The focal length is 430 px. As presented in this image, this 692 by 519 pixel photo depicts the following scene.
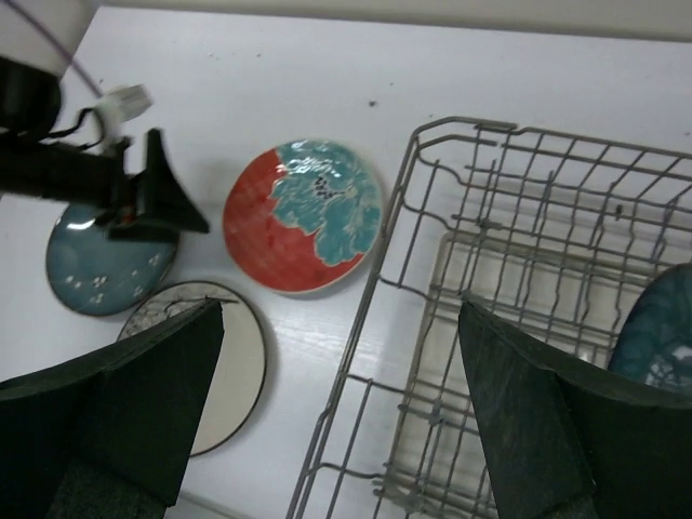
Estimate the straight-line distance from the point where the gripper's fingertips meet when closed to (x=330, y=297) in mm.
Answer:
388

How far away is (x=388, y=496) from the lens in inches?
16.09

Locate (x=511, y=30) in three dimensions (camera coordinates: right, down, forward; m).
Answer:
(0.224, -0.322, 0.600)

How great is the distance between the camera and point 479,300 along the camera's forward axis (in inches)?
17.57

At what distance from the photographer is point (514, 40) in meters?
0.59

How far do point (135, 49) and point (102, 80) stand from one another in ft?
0.26

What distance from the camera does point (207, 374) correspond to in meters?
0.13

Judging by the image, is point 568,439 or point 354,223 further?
point 354,223

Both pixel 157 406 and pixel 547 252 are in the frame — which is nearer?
pixel 157 406

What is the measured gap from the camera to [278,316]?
0.54 meters

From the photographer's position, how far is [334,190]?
565mm

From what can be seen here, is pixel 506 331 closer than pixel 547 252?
Yes

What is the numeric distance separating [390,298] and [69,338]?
0.45 meters

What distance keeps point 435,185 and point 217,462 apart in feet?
1.43

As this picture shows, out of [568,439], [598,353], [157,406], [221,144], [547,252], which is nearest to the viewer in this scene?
[568,439]

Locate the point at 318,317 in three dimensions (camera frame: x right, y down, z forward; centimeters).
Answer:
(-4.6, 7.6, 53.1)

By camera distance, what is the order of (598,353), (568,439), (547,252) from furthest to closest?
(547,252) > (598,353) > (568,439)

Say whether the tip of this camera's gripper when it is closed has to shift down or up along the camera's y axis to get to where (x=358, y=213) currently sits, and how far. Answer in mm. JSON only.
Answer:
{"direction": "up", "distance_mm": 74}

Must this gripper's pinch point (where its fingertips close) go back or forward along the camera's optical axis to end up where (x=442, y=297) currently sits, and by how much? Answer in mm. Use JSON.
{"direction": "forward", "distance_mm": 311}

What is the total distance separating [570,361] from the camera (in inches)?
3.58

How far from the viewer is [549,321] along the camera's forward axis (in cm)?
43.1

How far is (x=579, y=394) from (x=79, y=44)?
977 mm

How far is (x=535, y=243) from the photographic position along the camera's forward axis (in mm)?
458

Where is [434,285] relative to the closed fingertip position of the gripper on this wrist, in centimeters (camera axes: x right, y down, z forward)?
(9.1, 1.3, 31.1)

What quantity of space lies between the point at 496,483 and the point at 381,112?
558 millimetres

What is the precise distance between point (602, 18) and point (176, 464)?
679 millimetres

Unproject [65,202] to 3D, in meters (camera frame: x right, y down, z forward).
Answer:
(-0.287, -0.053, 0.415)
